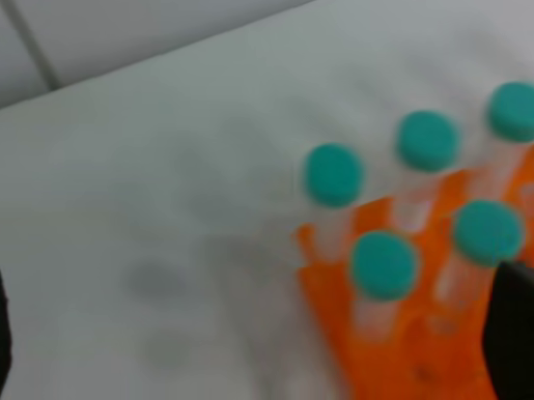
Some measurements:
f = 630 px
> With 2.5 inches more along my pointing direction, would I still be short of the test tube rack at (430, 355)?
a: No
b: Yes
b
> Is the fingertip distance to the teal cap at (385, 260) shorter than 6 inches?
a: Yes
b: No
a
> Lining up with the test tube rack at (430, 355) — what's the left/right and up/down move for the gripper?
a: right by 3.2 inches, up by 4.2 inches
b: right by 3.2 inches, down by 4.2 inches
c: left by 3.2 inches, up by 4.2 inches
d: left by 3.2 inches, down by 4.2 inches
b
